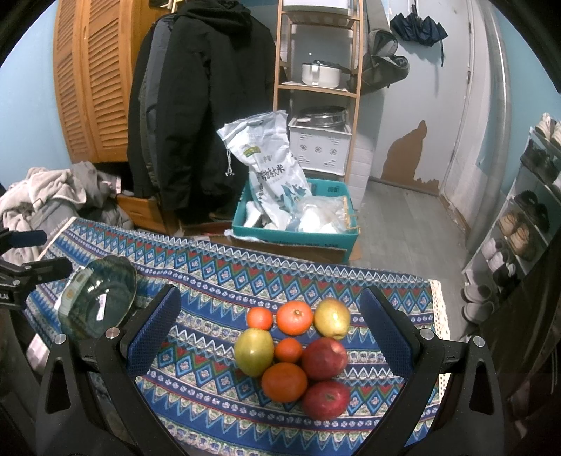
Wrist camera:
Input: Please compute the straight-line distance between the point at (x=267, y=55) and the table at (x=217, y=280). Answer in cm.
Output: 84.2 cm
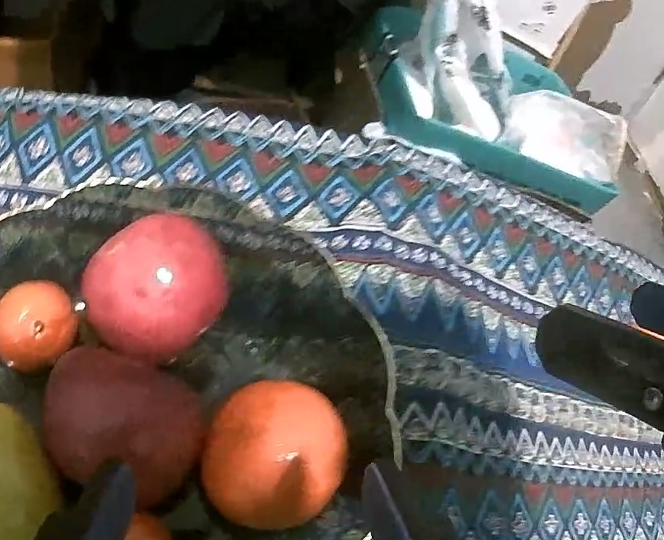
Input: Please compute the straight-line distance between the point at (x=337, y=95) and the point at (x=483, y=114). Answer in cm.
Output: 21.0 cm
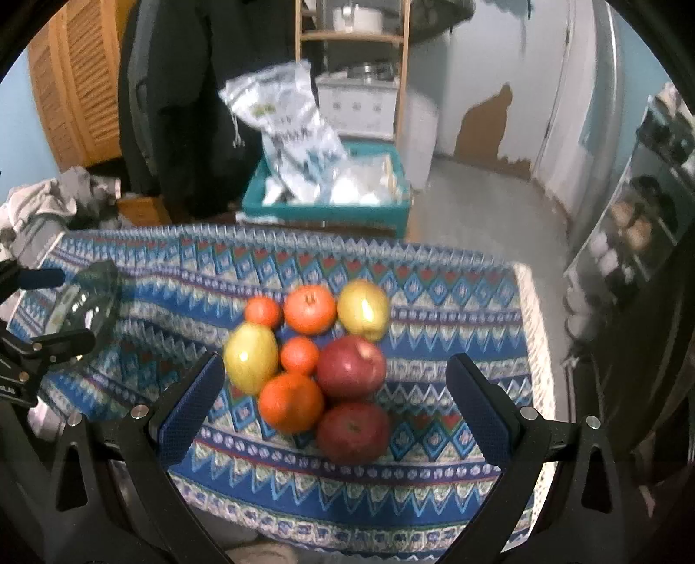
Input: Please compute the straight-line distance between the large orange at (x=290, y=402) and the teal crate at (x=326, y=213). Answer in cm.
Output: 38.2 cm
